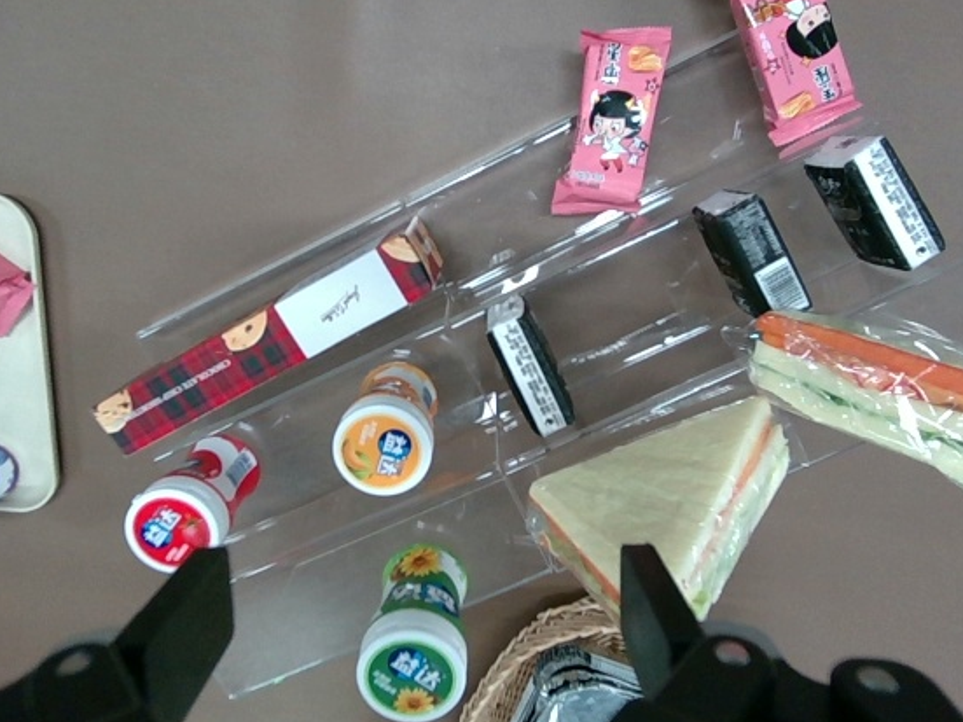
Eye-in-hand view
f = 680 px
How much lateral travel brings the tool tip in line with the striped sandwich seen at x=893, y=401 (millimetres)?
Right by 205 millimetres
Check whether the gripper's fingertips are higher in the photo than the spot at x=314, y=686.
Yes
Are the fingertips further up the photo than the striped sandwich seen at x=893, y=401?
No
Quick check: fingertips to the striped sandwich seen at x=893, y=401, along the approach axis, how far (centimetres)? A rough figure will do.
16 centimetres
